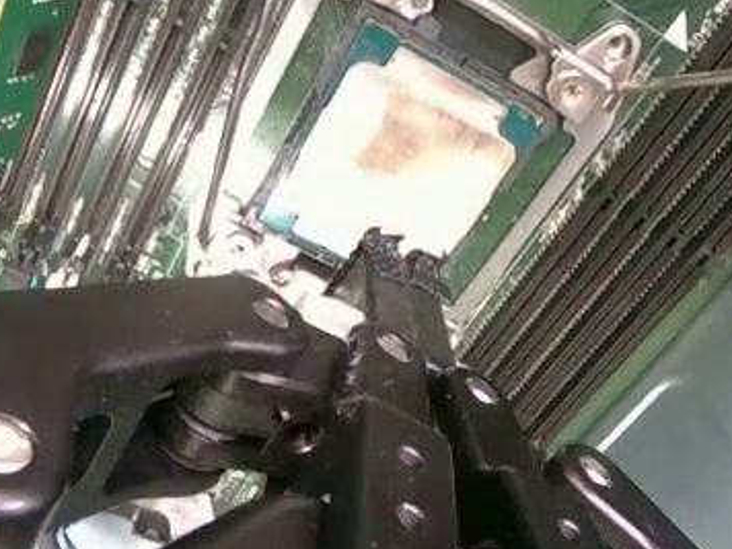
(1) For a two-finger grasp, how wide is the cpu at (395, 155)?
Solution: It measures about 4.4 cm.
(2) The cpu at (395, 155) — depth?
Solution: It's about 18.2 cm away.
